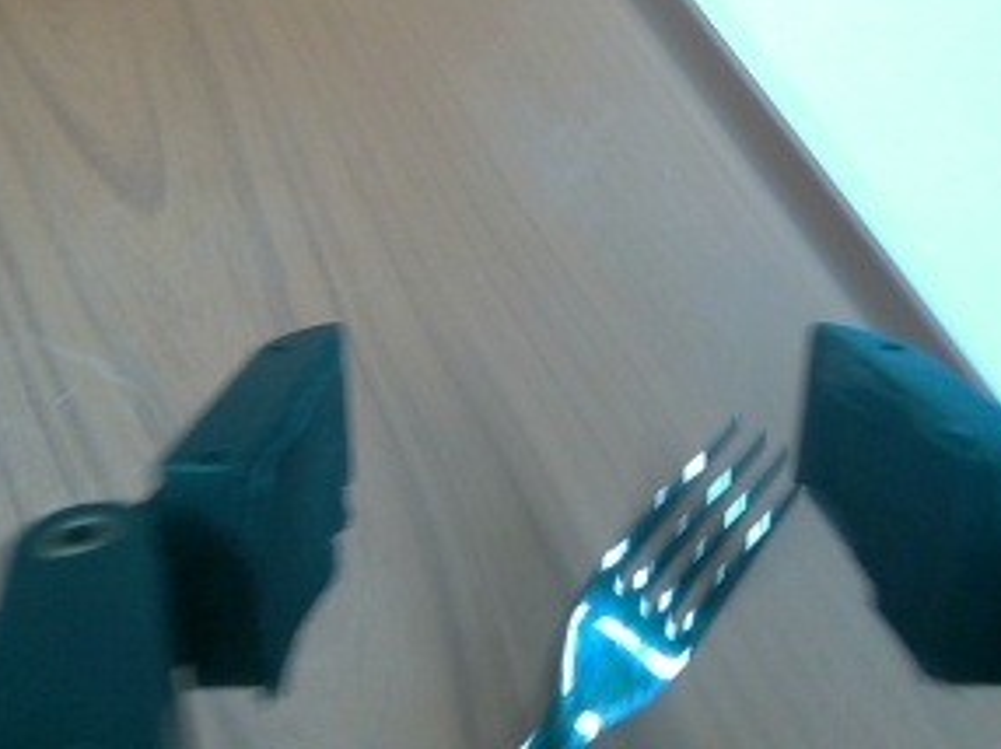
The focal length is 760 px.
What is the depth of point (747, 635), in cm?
15.7
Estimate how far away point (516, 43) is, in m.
0.21
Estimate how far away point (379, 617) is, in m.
0.16
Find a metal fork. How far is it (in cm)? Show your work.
Pixel: (649, 607)
Edge pixels: (599, 564), (705, 632)
Size in the image = sqrt((705 - 599)**2 + (632 - 564)**2) = 126 px
True size ~ 2.6 cm
Depth = focal length * true size / size in the image = 760 * 2.6 / 126 = 15.7 cm
